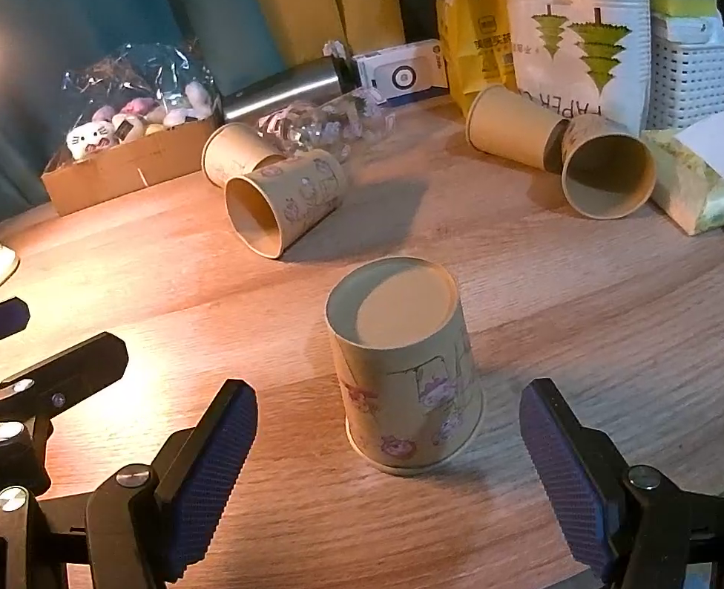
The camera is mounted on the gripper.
Please estimate how far the tan paper cup located at (406, 362) lies from pixel (628, 392).
Answer: The real-world distance between the tan paper cup located at (406, 362) and pixel (628, 392) is approximately 5.3 in.
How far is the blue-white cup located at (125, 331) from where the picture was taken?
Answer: I can't find the blue-white cup in this picture.
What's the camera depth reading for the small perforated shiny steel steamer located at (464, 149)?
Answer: I don't see a small perforated shiny steel steamer.
Any idea how far pixel (688, 183) is from the cardboard box located at (127, 163)?
Answer: The real-world distance between pixel (688, 183) and the cardboard box located at (127, 163) is approximately 23.3 in.
